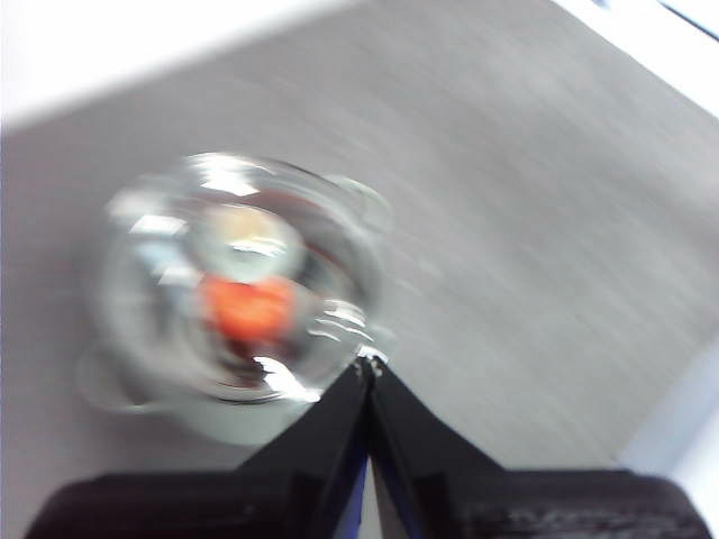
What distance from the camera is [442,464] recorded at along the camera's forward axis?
0.079 metres

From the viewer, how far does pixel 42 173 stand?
2.103 ft

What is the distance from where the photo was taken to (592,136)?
78.4cm

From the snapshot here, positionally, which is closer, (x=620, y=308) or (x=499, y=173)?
(x=620, y=308)

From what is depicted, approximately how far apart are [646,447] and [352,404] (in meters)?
0.556

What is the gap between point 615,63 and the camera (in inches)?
34.76

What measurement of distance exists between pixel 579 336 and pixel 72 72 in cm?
74.2

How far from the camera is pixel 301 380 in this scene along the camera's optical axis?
0.409 meters

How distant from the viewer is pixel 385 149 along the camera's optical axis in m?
0.726

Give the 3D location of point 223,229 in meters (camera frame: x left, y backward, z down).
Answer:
(0.112, -0.397, -0.031)

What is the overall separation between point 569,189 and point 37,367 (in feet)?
2.258

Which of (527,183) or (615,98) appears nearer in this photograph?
(527,183)

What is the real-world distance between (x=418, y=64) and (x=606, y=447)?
24.24 inches

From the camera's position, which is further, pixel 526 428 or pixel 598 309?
pixel 598 309

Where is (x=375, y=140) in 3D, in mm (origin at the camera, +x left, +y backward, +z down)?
(-12, -732, -186)

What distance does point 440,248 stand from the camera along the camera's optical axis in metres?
0.648

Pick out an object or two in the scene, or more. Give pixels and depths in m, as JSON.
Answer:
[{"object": "lid", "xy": [243, 280], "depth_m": 0.414}, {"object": "pumpkin", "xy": [247, 309], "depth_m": 0.433}]

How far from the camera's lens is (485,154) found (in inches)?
29.21
